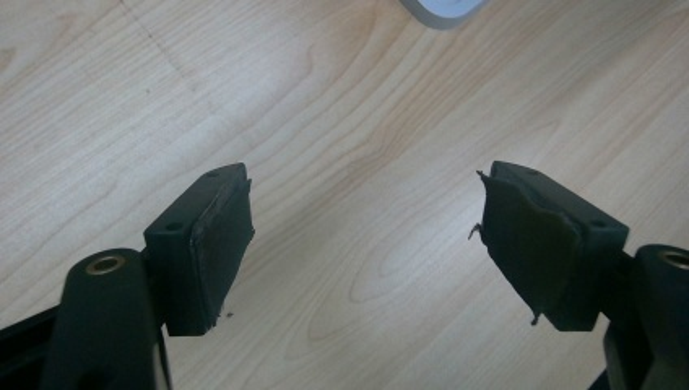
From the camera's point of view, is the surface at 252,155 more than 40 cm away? Nope
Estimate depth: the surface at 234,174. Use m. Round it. 0.10 m
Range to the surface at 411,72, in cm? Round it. 22 cm
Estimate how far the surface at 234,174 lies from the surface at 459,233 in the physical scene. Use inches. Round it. 6 in
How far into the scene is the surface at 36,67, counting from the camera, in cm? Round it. 19 cm
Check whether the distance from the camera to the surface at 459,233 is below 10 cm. Nope
